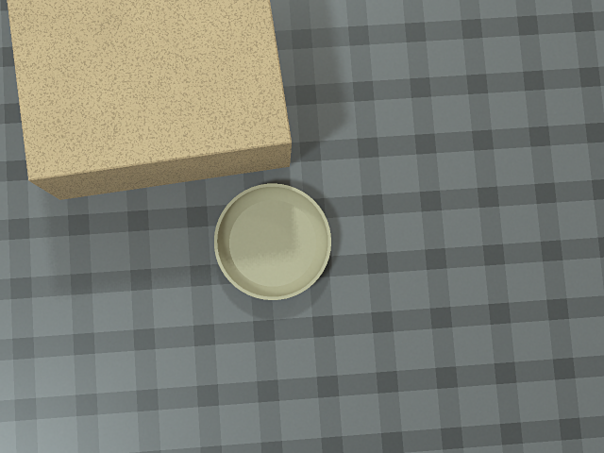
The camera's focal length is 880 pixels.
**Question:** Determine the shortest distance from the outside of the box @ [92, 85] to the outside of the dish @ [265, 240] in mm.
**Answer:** approximately 11mm

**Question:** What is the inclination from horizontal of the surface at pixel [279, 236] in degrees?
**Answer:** approximately 0 degrees

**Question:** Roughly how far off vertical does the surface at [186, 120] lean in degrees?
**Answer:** approximately 90 degrees

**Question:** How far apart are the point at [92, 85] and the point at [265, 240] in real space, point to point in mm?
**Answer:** approximately 138mm

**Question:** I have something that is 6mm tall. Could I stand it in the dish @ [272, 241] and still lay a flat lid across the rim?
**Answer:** yes

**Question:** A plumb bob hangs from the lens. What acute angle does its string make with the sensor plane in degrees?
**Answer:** approximately 83 degrees

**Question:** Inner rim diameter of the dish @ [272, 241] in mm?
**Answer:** approximately 66mm

